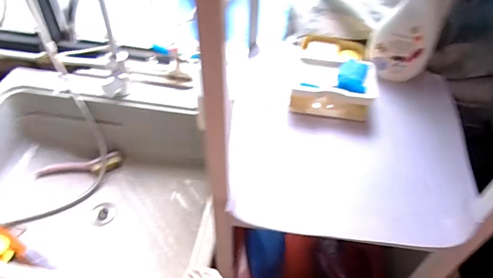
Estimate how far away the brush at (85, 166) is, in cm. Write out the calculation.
Opposite edges: (35, 177), (123, 158)
True span parallel to the image plane ≈ 25.1 cm
Apparent span = √((123 − 35)² + (177 − 158)²) = 90 px
Focal length ≈ 350 px
Distance from the camera = focal length × true span / apparent span = 350 × 25.1 / 90 = 97.6 cm
